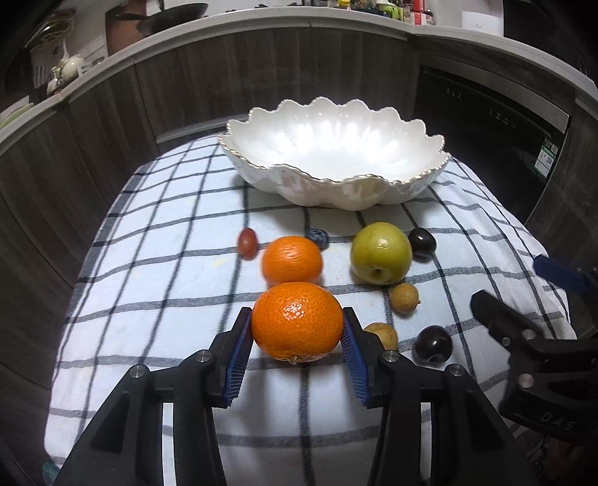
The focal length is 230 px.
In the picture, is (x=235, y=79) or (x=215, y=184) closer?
(x=215, y=184)

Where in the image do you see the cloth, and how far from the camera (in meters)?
(156, 209), 0.252 meters

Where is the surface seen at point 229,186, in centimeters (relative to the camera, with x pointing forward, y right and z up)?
(27.4, -8.4, 8.7)

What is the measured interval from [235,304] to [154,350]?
0.077 meters

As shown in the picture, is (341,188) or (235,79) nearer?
(341,188)

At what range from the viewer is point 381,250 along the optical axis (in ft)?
0.482

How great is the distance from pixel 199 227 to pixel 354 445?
233 mm

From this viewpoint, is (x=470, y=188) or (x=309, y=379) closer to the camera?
(x=309, y=379)

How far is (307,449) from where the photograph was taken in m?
0.098

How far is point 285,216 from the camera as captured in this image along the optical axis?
232 millimetres

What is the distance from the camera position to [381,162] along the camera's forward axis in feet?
0.954

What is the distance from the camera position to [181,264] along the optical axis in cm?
19.5

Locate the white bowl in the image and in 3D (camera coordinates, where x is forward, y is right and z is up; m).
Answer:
(430, 175), at (0.166, 0.117, 0.068)

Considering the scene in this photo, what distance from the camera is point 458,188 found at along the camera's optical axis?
0.807 ft

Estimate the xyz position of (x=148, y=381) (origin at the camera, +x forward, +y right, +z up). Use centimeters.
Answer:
(5.7, -5.0, -4.3)

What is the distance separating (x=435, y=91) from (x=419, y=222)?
2.194 feet

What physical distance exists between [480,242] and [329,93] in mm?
713

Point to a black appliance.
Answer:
[486,131]

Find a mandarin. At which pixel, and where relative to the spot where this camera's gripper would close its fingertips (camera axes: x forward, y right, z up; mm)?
(297, 322), offset (-38, 1, 7)

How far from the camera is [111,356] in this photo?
132 millimetres

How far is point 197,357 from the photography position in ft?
0.235
